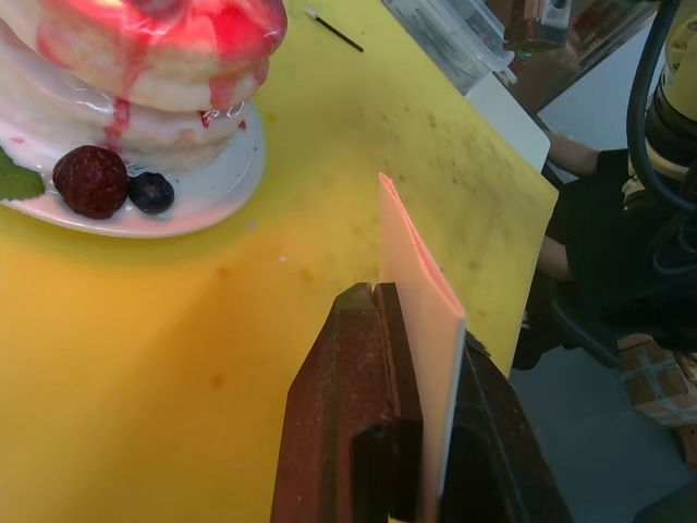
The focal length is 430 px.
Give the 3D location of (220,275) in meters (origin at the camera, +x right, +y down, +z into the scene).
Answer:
(-0.045, 0.007, 0.150)

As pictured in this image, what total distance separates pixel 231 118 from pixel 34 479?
113 millimetres

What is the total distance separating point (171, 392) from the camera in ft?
0.396

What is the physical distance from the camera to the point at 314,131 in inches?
9.00

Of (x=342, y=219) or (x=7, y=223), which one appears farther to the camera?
(x=342, y=219)

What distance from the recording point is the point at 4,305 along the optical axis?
109 mm

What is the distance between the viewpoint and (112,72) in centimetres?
10.5

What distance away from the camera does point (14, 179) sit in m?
0.110

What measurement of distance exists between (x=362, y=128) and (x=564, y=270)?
74.9cm

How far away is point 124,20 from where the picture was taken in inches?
3.80

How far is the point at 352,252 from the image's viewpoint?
0.200m

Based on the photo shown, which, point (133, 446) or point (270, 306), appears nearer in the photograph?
point (133, 446)

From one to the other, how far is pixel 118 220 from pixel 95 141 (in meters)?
0.023

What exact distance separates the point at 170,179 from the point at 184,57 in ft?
0.143

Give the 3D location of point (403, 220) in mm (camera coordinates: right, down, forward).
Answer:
(10, -6, 77)

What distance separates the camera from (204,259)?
0.149 meters

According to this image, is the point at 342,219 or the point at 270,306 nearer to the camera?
the point at 270,306

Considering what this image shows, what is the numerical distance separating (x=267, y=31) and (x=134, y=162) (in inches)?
2.19

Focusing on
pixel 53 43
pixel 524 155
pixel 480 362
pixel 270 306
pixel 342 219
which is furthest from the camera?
pixel 524 155

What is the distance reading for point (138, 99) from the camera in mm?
112

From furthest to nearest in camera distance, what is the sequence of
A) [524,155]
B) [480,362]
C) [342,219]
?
[524,155] → [342,219] → [480,362]

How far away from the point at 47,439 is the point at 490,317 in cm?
21.2

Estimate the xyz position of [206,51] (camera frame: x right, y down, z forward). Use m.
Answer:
(-0.037, -0.052, 0.109)
